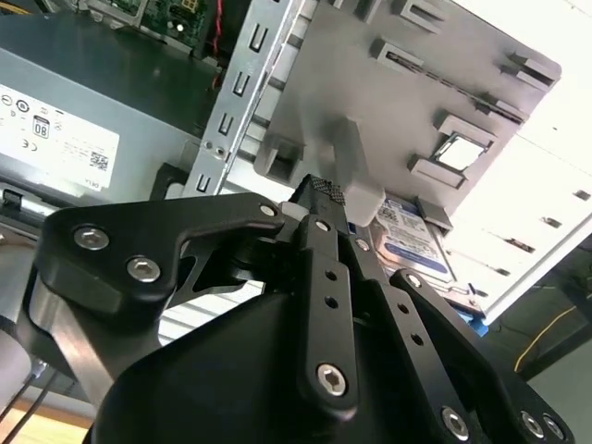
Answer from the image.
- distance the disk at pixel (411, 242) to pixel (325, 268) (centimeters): 23
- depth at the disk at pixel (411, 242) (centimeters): 31
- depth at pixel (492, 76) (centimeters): 32
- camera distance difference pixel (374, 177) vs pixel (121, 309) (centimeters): 31
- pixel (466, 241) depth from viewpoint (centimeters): 43
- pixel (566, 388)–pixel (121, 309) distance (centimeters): 212
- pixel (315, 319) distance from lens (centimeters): 8
